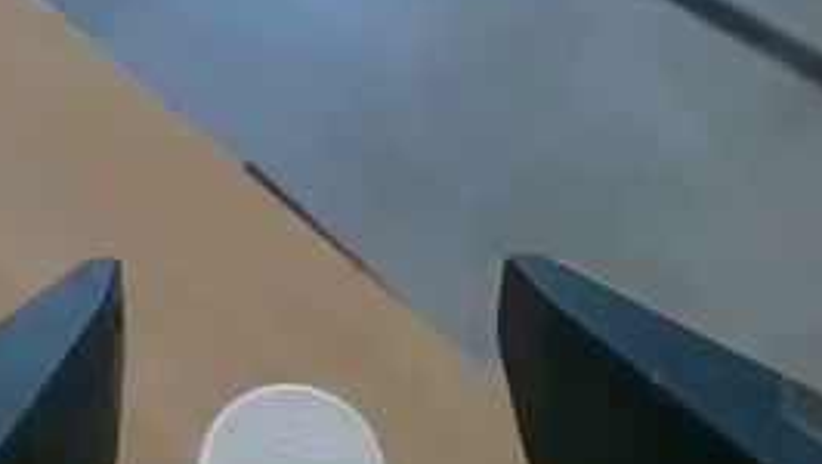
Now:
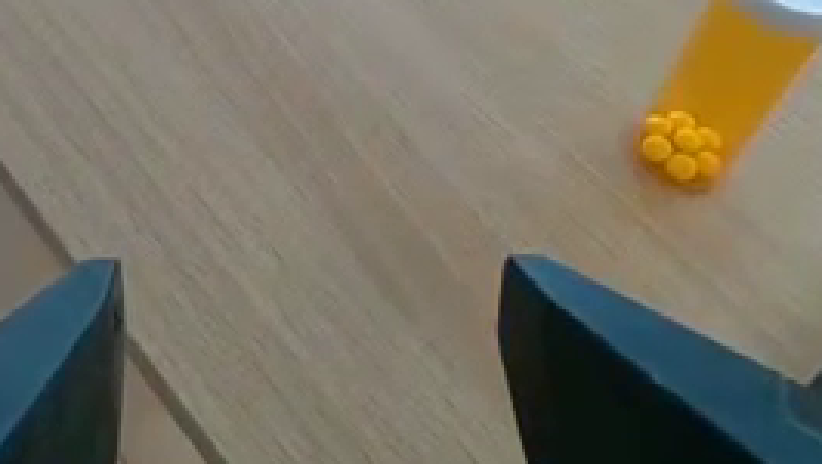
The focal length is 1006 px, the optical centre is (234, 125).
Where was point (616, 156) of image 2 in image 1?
out of view
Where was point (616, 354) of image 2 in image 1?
on the gripper
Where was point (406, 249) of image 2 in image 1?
out of view
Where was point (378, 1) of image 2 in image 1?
out of view
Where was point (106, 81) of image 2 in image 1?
out of view
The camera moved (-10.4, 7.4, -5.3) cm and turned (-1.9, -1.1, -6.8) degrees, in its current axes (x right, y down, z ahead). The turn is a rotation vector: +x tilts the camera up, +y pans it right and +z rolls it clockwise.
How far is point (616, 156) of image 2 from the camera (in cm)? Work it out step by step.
In image 1: out of view, so can't triangulate
Depth ≈ 23.9 cm
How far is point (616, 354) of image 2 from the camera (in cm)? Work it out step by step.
In image 1: it moves with the camera, so can't triangulate
Depth ≈ 8.1 cm
